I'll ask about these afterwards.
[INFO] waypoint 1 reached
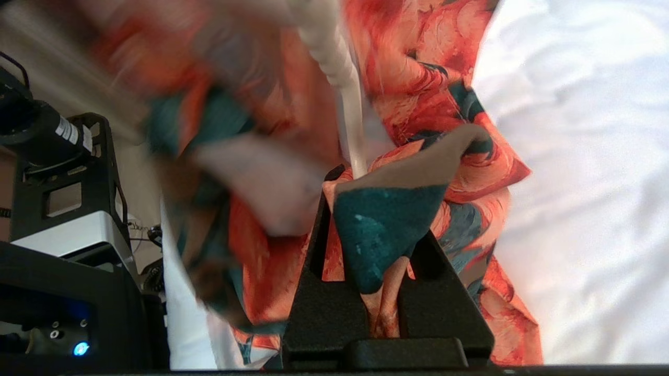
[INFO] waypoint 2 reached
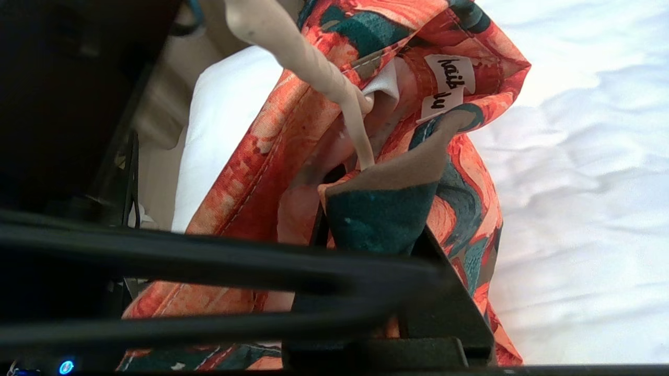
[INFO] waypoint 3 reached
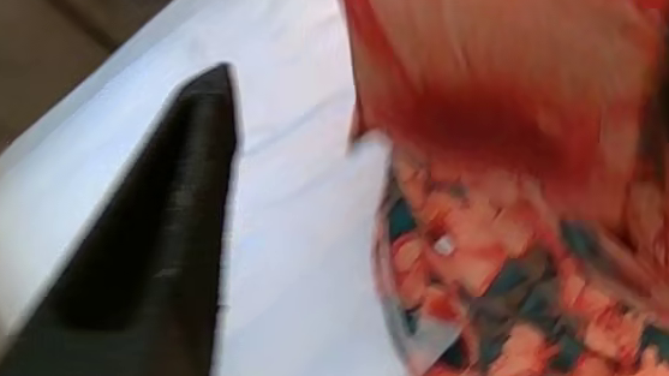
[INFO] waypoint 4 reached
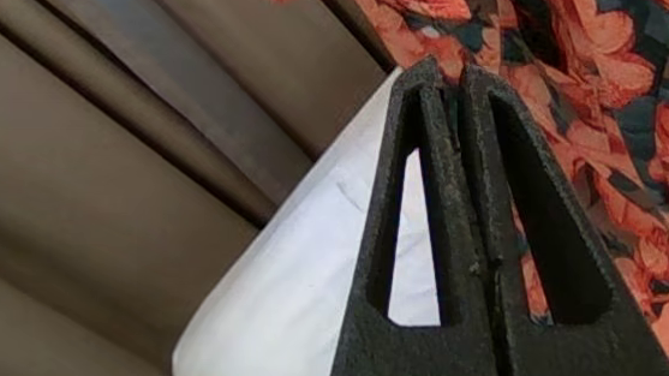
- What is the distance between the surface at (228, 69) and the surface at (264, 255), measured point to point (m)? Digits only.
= 0.686
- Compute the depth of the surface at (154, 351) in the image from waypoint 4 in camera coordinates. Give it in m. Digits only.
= 1.839
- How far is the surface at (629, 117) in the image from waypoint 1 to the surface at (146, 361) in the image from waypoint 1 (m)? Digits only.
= 0.663
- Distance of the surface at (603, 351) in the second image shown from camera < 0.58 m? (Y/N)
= Y
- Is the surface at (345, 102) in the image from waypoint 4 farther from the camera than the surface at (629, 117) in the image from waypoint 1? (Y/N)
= Y
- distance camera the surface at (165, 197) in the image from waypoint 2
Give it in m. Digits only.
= 1.529
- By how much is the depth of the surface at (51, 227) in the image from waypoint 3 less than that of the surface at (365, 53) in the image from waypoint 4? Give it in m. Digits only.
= 0.881
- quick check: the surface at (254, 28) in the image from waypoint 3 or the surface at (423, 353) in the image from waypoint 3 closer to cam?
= surface at (423, 353) in the image from waypoint 3
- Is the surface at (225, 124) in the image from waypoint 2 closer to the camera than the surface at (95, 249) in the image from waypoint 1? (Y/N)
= N
